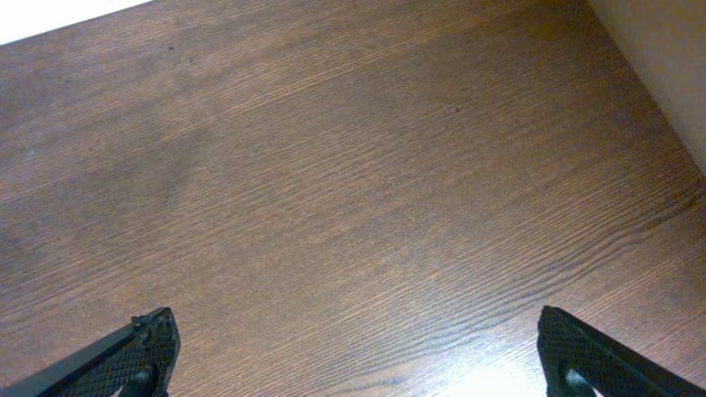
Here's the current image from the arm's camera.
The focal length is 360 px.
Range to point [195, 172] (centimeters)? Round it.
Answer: 32 centimeters
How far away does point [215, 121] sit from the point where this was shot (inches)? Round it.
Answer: 13 inches
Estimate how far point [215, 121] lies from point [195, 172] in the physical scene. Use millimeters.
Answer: 51 millimeters
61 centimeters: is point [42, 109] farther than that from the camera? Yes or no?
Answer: no
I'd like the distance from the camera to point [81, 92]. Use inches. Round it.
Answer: 13 inches
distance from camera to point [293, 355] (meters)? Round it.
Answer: 0.29 meters
